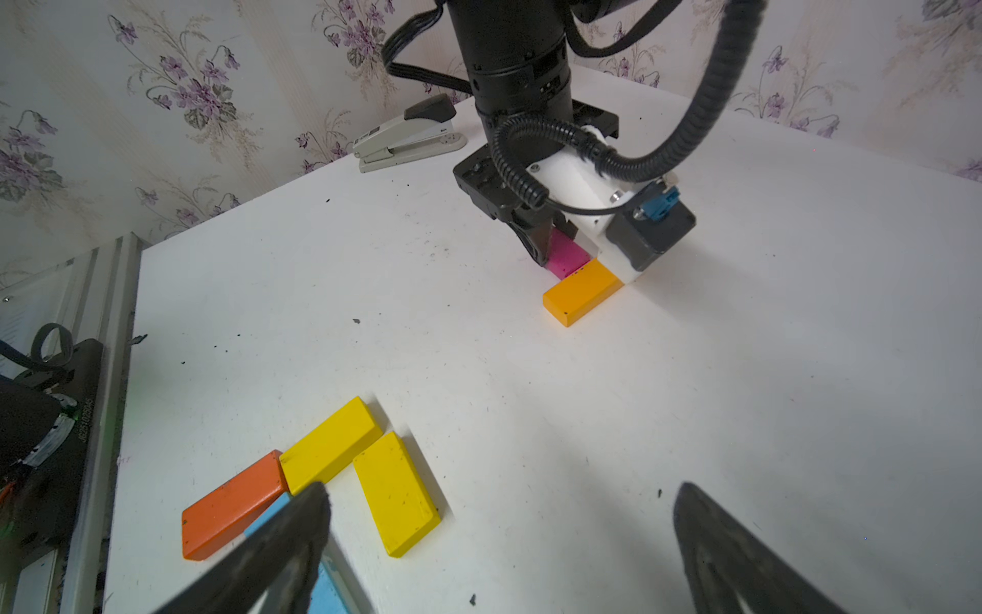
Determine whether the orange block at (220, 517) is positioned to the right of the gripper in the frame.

no

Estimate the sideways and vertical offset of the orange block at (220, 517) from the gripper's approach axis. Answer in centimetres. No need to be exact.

Aligning the claw with the orange block at (220, 517) in the tool frame takes 17 centimetres to the left and 12 centimetres down.

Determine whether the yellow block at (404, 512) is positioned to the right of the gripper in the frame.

no

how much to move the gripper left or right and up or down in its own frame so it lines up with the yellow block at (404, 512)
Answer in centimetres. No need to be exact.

It's 5 centimetres to the left and 10 centimetres down in the gripper's frame.

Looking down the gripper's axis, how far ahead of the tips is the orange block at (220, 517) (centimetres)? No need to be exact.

About 7 centimetres along the axis.

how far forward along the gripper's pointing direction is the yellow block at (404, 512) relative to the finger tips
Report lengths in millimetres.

Still 63 millimetres.

